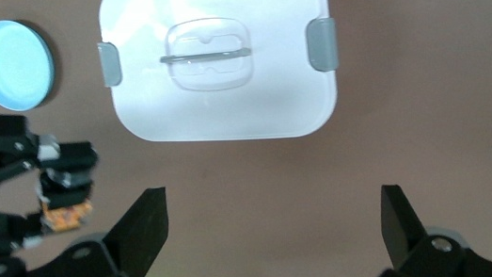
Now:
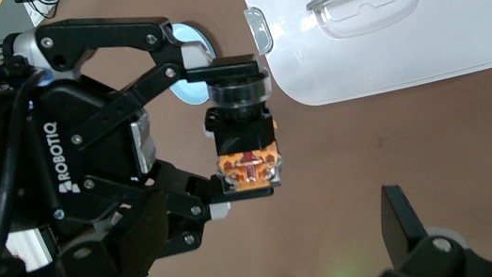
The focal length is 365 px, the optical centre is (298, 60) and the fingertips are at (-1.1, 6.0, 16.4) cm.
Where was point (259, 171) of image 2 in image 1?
[75, 217]
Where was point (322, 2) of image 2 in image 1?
[175, 58]
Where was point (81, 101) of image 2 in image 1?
out of view
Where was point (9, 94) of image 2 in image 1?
out of view
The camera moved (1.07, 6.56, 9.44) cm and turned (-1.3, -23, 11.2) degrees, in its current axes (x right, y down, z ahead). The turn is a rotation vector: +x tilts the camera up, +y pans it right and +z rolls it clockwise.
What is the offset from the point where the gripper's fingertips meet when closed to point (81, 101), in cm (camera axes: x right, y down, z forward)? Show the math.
Match in image 1: out of view, so can't triangulate
Depth by eye ≈ 20.8 cm
Right of the camera = (x − centre x) × depth / focal length = (81 − 298) × 20.8 / 365 = -12.4 cm
Down from the camera = (y − centre y) × depth / focal length = (101 − 60) × 20.8 / 365 = 2.3 cm
From the fingertips = (right, down, depth) − fingertips = (-12.4, 2.3, 20.8) − (-1.1, 6.0, 16.4) = (-11.3, -3.7, 4.4) cm
Between the fingers? no
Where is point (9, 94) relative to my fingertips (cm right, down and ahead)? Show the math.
Match in image 1: out of view, so can't triangulate
Depth by eye ≈ 20.1 cm
Right of the camera ≈ -16.1 cm
Down from the camera ≈ 1.9 cm
From the fingertips = (right, down, depth) − fingertips = (-16.1, 1.9, 20.1) − (-1.1, 6.0, 16.4) = (-15.0, -4.1, 3.7) cm
Between the fingers? no
